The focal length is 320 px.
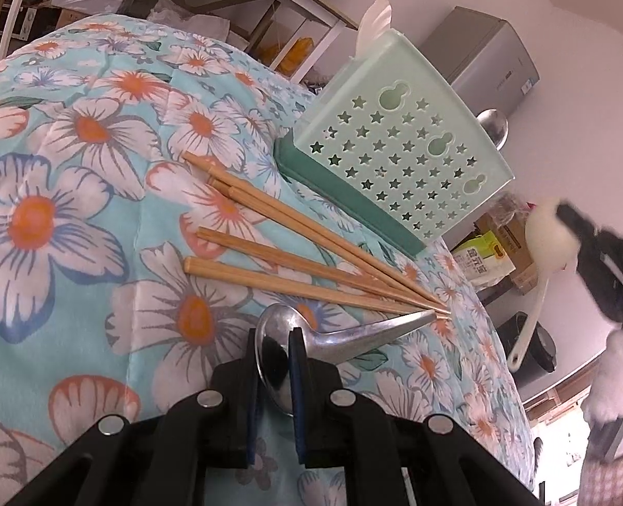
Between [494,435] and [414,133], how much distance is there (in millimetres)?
256

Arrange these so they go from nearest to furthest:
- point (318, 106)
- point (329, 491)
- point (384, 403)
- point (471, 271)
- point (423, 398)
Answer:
point (329, 491) < point (384, 403) < point (423, 398) < point (318, 106) < point (471, 271)

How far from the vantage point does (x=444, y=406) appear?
175 mm

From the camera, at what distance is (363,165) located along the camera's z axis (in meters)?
0.249

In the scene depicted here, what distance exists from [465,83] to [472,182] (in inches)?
76.77

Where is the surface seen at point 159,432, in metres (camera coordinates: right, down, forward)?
(-0.034, 0.041, 0.058)

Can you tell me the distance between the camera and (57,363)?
2.32 inches

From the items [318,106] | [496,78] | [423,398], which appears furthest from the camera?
[496,78]

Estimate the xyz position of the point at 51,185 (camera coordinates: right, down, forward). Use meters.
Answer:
(-0.090, -0.025, 0.083)

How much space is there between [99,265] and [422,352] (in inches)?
7.62

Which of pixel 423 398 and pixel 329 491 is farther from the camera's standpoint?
pixel 423 398

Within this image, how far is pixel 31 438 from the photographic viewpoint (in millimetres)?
42

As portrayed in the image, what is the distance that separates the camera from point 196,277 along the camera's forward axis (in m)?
0.113

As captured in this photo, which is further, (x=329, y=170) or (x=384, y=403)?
(x=329, y=170)

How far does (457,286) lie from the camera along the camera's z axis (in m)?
0.351

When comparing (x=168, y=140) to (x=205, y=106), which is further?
(x=205, y=106)

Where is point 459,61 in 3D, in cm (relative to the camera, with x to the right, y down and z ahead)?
(100.8, -124.1, 164.6)

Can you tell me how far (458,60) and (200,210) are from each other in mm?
2224

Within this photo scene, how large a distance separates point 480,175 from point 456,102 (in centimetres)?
7.9

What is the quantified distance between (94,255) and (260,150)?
14.9cm

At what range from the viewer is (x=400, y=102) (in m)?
0.211

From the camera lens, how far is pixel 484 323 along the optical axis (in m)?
0.350

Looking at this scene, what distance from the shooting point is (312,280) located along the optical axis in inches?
6.41
